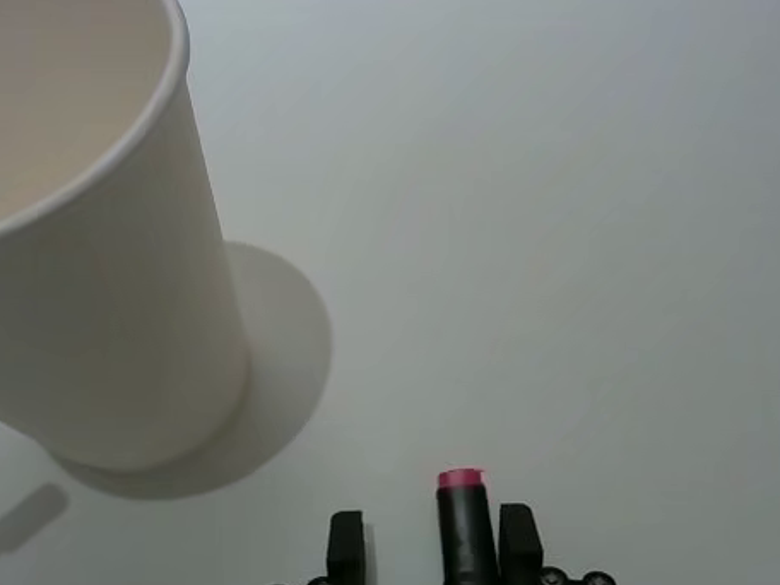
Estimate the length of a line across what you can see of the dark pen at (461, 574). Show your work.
Actual span ≈ 1.3 cm
Edge pixels: (443, 577), (496, 570)
Span in the image = √((496 − 443)² + (577 − 570)²) = 53 px
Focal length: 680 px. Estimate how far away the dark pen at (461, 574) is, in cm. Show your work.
Depth = focal length × actual span / span in the image = 680 × 1.3 / 53 = 16.7 cm
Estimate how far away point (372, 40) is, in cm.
29.9
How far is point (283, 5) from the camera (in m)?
0.312
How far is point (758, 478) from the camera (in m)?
0.202
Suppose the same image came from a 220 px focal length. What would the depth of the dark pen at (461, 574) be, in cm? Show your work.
Depth = focal length × actual span / span in the image = 220 × 1.3 / 53 = 5.4 cm
